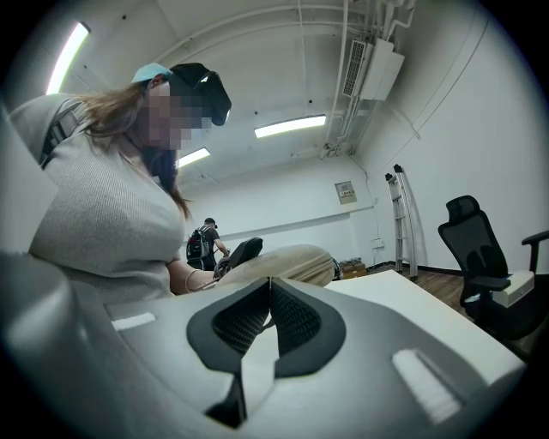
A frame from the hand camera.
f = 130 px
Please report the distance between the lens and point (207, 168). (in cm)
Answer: 305.1 centimetres
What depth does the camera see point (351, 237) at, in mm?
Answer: 2569 millimetres
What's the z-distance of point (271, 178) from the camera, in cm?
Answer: 312.5 centimetres
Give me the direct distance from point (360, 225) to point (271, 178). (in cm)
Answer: 234.4 centimetres
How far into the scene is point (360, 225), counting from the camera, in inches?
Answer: 100.8 inches
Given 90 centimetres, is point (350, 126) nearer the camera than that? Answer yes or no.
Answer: no
